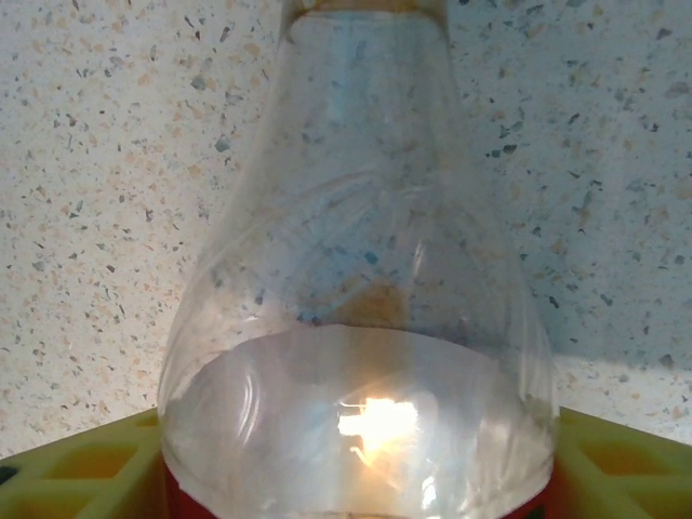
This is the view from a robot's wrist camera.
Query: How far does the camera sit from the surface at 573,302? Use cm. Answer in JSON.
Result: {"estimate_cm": 10.5}
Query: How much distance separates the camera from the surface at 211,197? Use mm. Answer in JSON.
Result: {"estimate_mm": 119}
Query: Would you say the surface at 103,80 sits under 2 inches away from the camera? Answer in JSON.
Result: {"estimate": false}
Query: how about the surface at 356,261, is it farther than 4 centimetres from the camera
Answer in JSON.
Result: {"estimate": true}
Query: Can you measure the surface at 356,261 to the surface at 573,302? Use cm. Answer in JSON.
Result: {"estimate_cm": 5.6}
